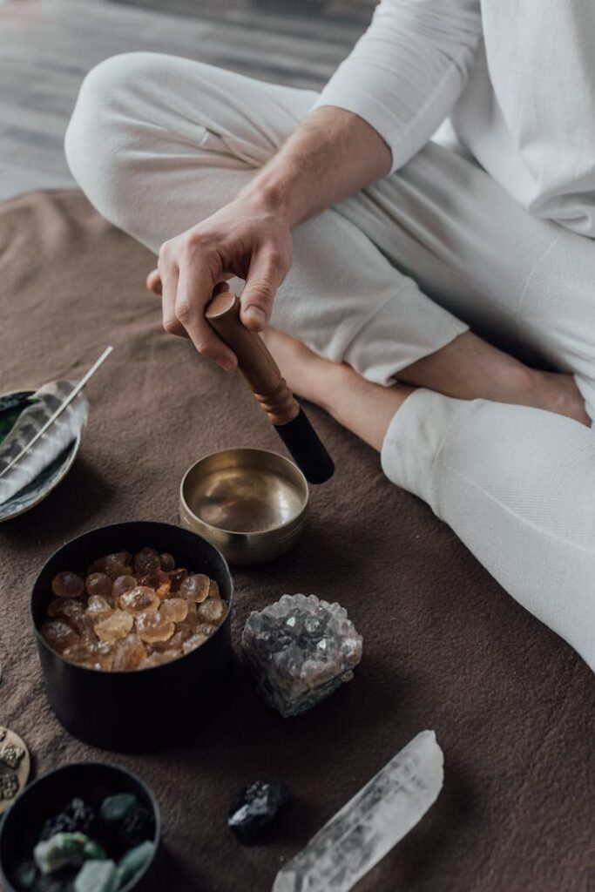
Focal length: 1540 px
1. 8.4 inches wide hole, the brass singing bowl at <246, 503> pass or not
Yep
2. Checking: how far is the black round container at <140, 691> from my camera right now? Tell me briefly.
Estimated at 33.2 inches.
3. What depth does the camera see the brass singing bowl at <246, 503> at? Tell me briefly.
Approximately 40.8 inches.
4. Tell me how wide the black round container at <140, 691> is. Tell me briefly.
My estimate is 5.1 inches.
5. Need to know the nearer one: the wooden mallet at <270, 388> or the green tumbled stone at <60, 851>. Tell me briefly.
The green tumbled stone is nearer.
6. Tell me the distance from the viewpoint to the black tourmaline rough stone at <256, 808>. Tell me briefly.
33.4 inches.
